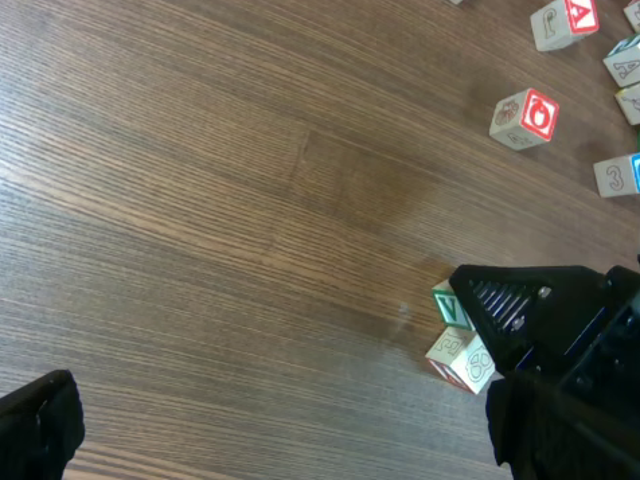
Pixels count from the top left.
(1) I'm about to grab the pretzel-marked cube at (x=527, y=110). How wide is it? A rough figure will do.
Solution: Approximately 43 mm.
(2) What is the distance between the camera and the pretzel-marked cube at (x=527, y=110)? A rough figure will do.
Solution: Approximately 304 mm.
